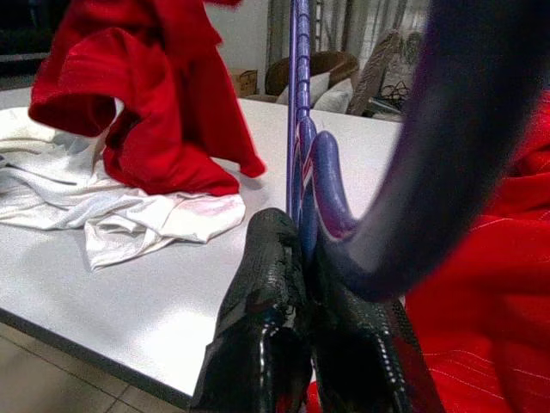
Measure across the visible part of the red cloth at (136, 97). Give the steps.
Physical size ≈ 17.7 cm
Edge pixels: (32, 97), (235, 97)
Apparent size = 235 − 32 = 203 px
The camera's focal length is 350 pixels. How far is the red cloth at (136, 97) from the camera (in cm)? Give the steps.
Depth = focal length × physical size ÷ apparent size = 350 × 17.7 ÷ 203 = 30.5 cm
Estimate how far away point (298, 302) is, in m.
0.06
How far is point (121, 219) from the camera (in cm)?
29.9
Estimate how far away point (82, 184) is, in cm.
33.5
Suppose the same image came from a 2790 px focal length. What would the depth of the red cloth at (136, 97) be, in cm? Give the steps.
Depth = focal length × physical size ÷ apparent size = 2790 × 17.7 ÷ 203 = 243.3 cm
